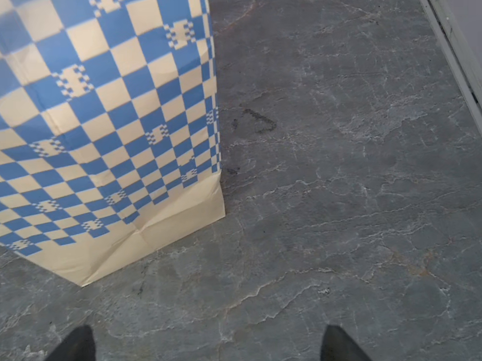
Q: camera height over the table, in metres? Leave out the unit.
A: 0.320
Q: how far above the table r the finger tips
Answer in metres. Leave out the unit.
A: 0.214
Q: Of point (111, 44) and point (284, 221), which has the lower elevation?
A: point (284, 221)
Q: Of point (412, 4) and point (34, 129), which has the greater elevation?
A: point (34, 129)
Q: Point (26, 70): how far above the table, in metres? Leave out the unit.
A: 0.234
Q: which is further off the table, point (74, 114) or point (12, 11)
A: point (12, 11)
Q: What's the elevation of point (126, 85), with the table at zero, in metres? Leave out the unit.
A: 0.213
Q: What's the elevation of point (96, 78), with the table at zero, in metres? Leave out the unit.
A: 0.222
